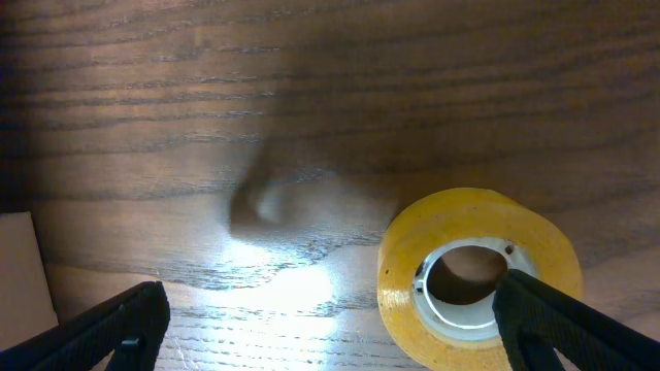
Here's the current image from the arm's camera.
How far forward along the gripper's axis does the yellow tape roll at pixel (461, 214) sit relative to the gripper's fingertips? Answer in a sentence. Projected onto the approach axis, the distance from the fingertips to the yellow tape roll at pixel (461, 214) comes to 8 millimeters.
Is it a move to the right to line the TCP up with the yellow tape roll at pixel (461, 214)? yep
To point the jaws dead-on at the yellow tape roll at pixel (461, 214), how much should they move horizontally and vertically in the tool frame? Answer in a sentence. To center the yellow tape roll at pixel (461, 214) on the tool axis, the gripper moves 37 millimeters to the right and 25 millimeters up.
